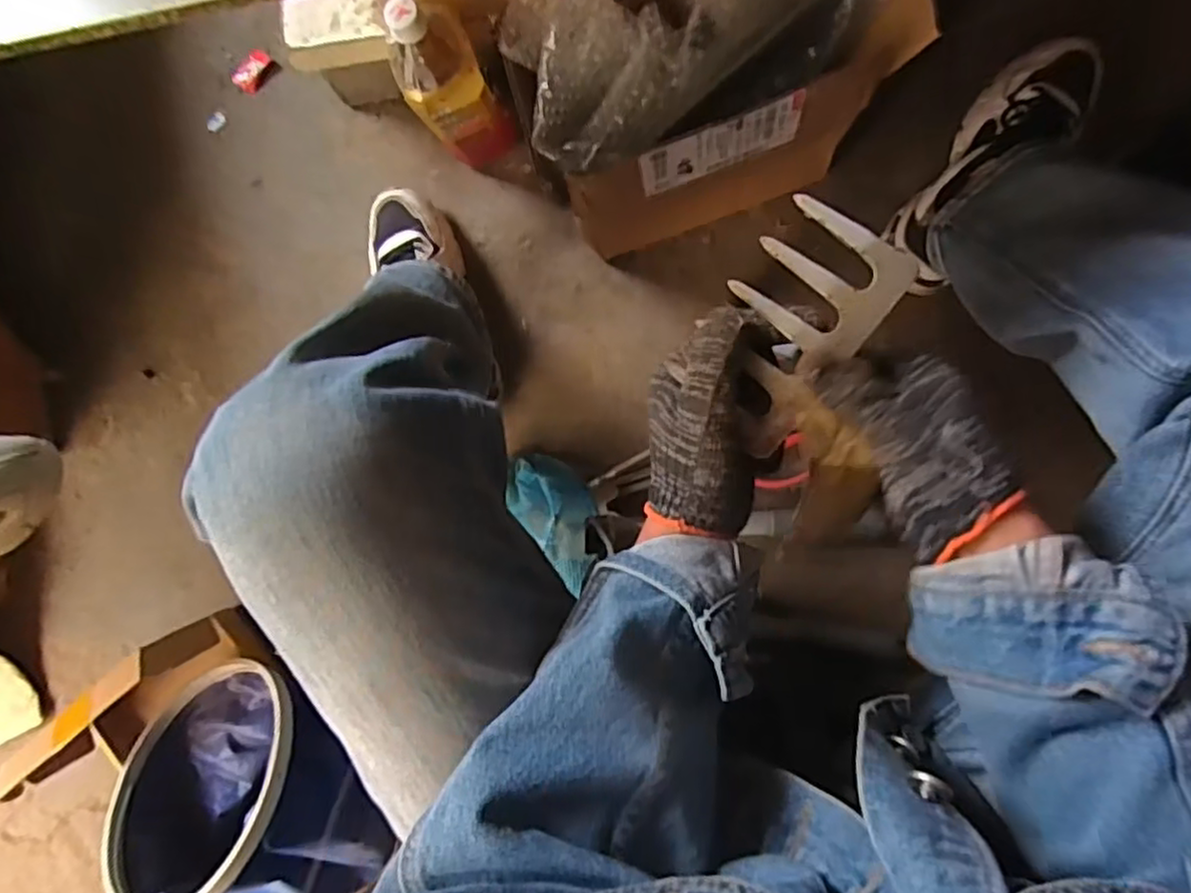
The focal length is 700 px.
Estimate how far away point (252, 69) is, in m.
0.809
